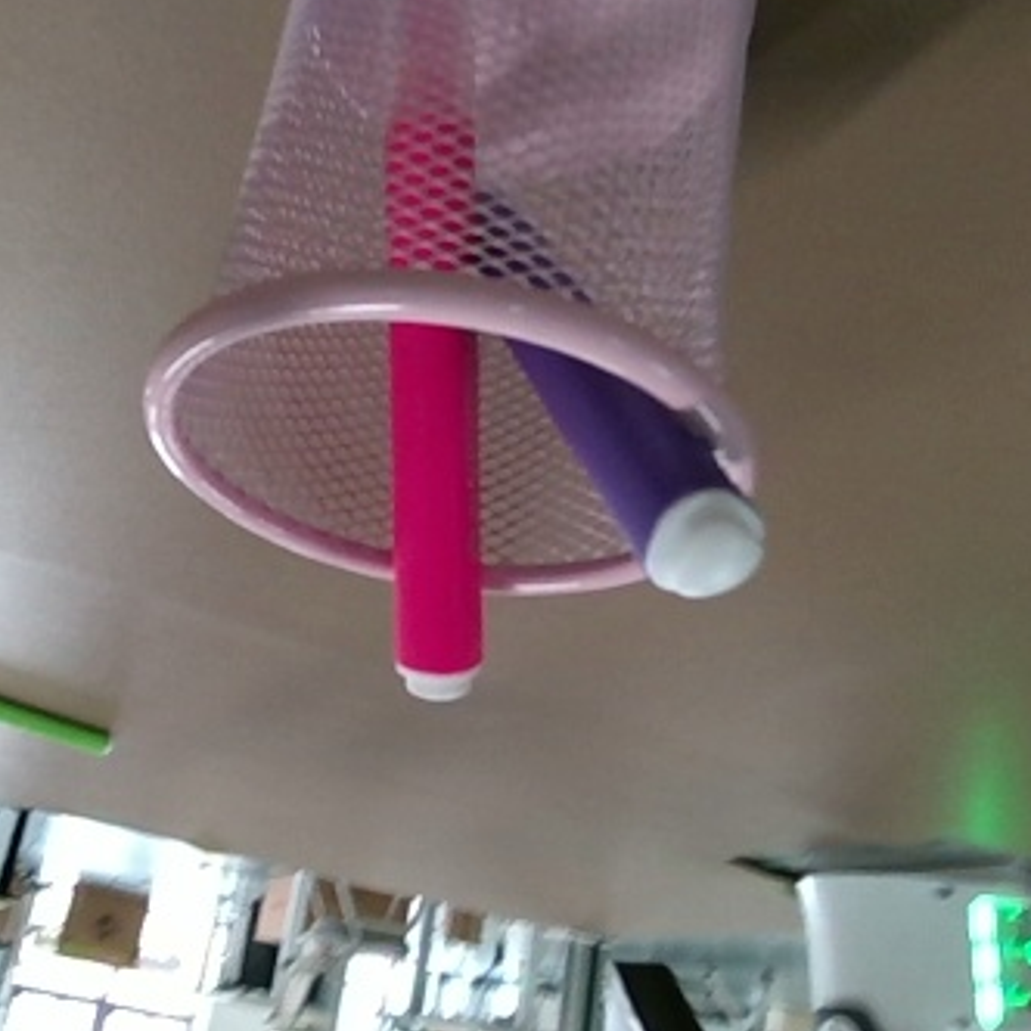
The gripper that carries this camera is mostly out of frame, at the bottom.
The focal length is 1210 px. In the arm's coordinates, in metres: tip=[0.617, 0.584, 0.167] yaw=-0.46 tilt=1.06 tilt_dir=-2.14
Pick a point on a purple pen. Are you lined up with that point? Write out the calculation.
Purple pen: pixel (622, 433)
Spot straight below the gripper: (394, 357)
Gap right in the picture ≈ 0.033 m
Gap up in the picture ≈ 0.040 m (as if seen from straight overhead; perspective puts the point's pixel below the landing spot)
Picture right, in the arm's axes = (cos(yaw), sin(yaw)) = (cos(-0.46), sin(-0.46)) = (0.896, -0.444)
Picture up, in the arm's axes = (-sin(yaw), cos(yaw)) = (0.444, 0.896)
Move = gap right * picture right + gap up * picture up = 0.033 * (0.896, -0.444) + 0.040 * (0.444, 0.896) = (0.047, 0.021) m
Goal = tip + move = (0.617, 0.584) + (0.047, 0.021) = (0.664, 0.605) m
Length of the move = sqrt(0.047^2 + 0.021^2) = 0.051 m
Lined up (within 0.02 m)? 0.051 >= 0.02, so no
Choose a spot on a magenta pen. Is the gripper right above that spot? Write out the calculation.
Magenta pen: pixel (426, 395)
Spot straight below the gripper: (394, 357)
Gap right in the picture ≈ 0.006 m
Gap up in the picture ≈ 0.014 m (as if seen from straight overhead; perspective puts the point's pixel below the landing spot)
Picture right, in the arm's axes = (cos(yaw), sin(yaw)) = (cos(-0.46), sin(-0.46)) = (0.896, -0.444)
Picture up, in the arm's axes = (-sin(yaw), cos(yaw)) = (0.444, 0.896)
Move = gap right * picture right + gap up * picture up = 0.006 * (0.896, -0.444) + 0.014 * (0.444, 0.896) = (0.012, 0.010) m
Goal = tip + move = (0.617, 0.584) + (0.012, 0.010) = (0.629, 0.594) m
Length of the move = sqrt(0.012^2 + 0.010^2) = 0.016 m
Lined up (within 0.02 m)? 0.016 < 0.02, so yes
